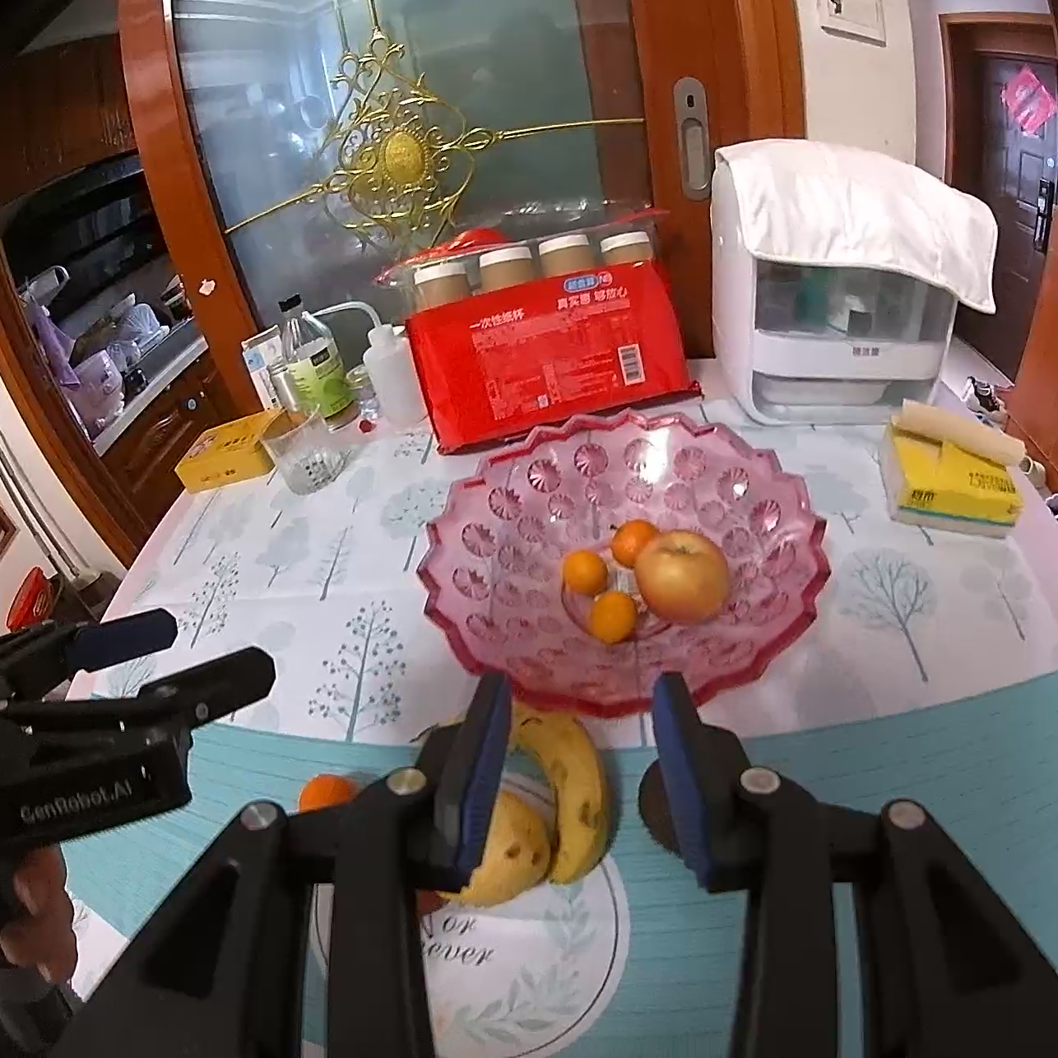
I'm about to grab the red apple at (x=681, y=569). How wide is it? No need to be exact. ~61mm.
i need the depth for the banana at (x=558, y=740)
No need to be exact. ~278mm.
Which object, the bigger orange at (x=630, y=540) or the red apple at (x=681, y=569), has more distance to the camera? The bigger orange.
